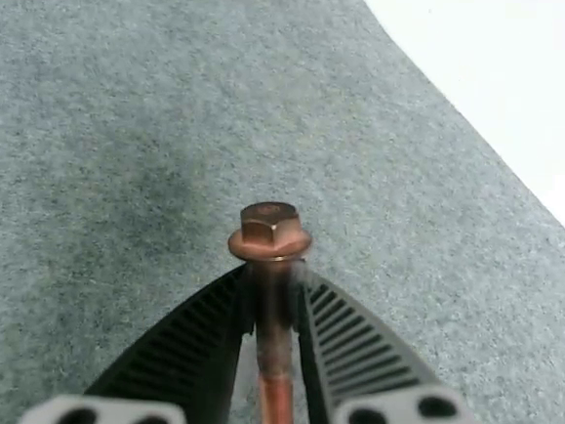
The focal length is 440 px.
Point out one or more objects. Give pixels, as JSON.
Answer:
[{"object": "held bolt", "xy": [269, 230]}]

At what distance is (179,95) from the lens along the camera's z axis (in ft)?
1.237

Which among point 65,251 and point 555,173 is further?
point 555,173

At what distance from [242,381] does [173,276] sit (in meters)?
0.081

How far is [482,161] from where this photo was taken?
465 mm

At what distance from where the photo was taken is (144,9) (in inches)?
16.49

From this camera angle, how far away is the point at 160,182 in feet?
1.074

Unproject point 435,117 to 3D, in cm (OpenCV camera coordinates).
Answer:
(16.7, -10.3, 47.8)

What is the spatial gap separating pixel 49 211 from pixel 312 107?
0.808 feet

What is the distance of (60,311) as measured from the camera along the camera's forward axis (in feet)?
0.859

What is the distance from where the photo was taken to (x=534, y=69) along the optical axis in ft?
1.422

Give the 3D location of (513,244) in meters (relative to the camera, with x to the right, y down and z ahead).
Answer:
(0.217, 0.031, 0.414)

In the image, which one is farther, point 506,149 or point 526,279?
point 506,149

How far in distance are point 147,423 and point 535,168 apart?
1.623 feet

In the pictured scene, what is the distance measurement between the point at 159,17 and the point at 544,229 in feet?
1.414

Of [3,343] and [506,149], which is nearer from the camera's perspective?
[3,343]

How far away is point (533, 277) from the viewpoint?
0.400 m

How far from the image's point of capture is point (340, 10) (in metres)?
0.529
